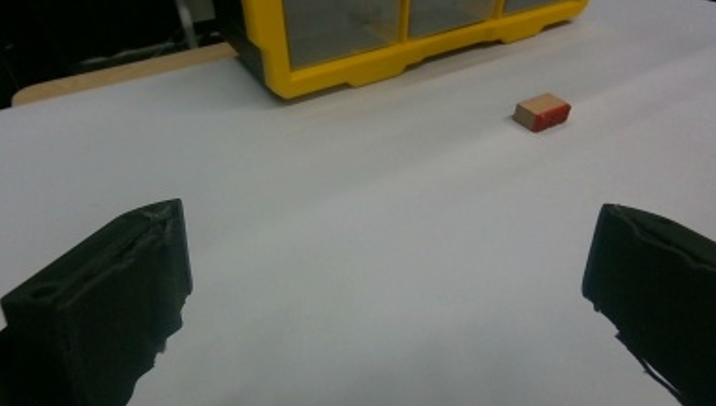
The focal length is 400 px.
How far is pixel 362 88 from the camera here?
374mm

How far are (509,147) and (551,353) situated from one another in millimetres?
164

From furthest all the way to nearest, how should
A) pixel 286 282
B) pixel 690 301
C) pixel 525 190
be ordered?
pixel 525 190
pixel 286 282
pixel 690 301

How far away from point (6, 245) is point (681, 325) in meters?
0.32

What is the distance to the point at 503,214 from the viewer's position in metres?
0.25

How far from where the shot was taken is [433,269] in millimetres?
223

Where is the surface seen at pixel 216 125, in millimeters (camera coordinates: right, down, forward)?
(-117, -64, 330)

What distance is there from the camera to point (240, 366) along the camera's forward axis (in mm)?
184

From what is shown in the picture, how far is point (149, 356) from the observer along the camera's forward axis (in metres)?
0.07

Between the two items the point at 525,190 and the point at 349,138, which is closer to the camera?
the point at 525,190

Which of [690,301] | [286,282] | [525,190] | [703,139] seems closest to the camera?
[690,301]

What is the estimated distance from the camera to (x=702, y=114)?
0.34 m

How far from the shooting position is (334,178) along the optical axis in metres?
0.28

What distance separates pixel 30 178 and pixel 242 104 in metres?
0.17

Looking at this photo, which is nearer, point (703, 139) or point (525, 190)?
point (525, 190)

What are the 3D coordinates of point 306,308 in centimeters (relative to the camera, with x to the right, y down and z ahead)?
(-2.6, 5.4, 20.5)

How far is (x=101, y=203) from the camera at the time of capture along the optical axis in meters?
0.26

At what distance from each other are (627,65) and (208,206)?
415mm

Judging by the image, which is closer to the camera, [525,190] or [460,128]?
[525,190]

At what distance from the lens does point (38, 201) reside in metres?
0.27

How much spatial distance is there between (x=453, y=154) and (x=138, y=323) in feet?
0.85

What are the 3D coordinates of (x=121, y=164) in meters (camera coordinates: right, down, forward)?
(-0.176, -0.029, 0.295)

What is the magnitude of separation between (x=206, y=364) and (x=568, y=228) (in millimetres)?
213
